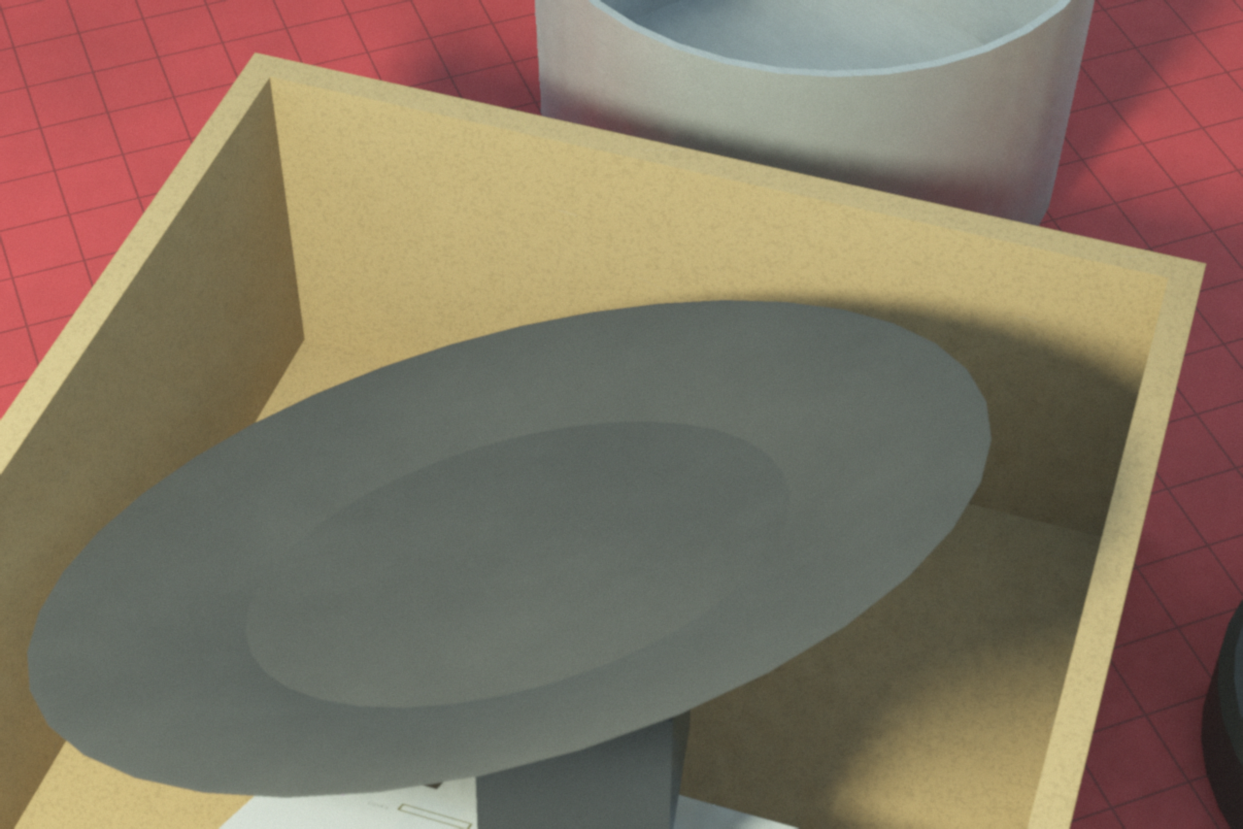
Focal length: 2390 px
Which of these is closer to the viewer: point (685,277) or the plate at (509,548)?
The plate at (509,548)
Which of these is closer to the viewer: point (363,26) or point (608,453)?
Point (608,453)
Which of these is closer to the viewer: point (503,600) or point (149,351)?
Point (503,600)
